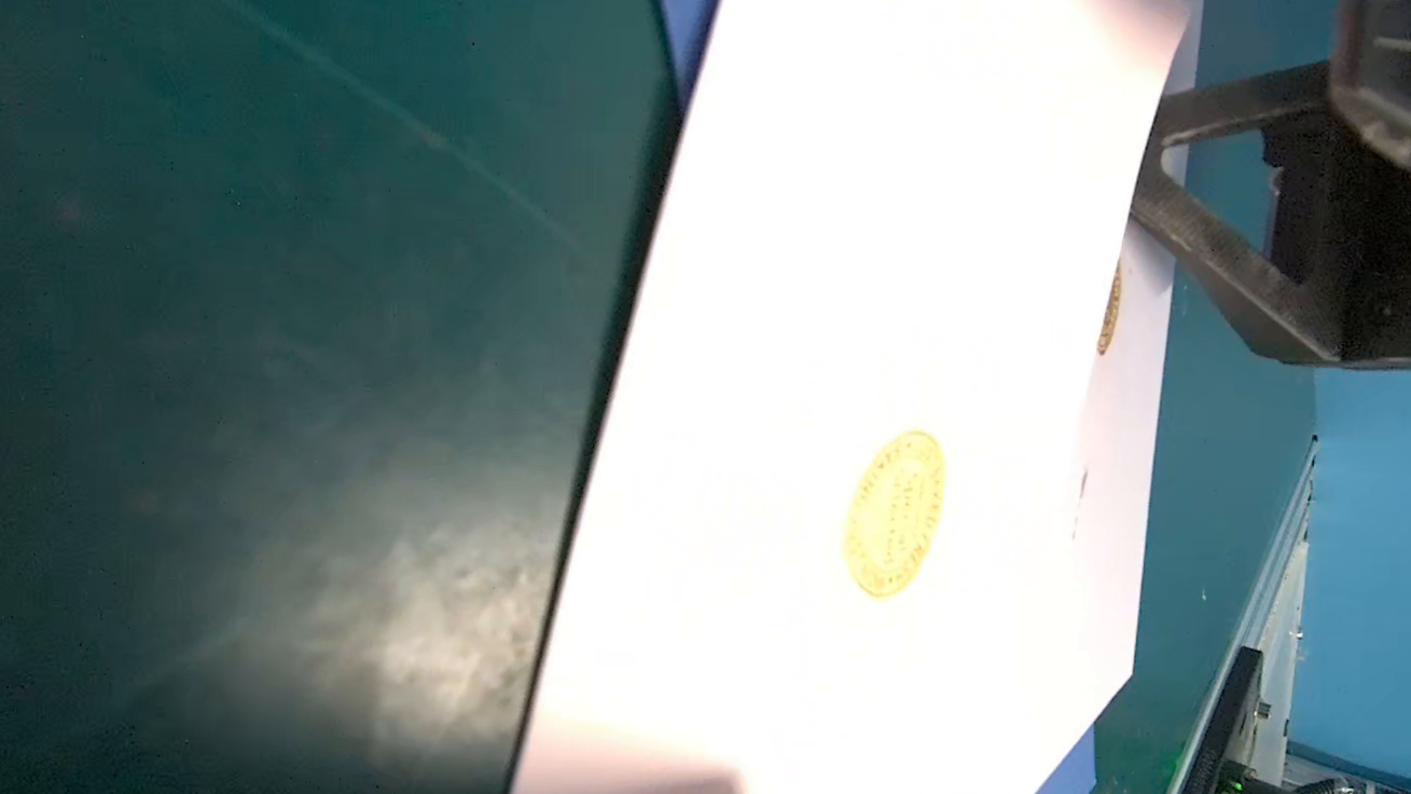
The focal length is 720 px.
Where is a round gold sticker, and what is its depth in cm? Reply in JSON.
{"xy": [896, 511], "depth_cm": 11.4}
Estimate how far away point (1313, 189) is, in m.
0.164
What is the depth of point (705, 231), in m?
0.079
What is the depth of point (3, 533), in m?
0.043
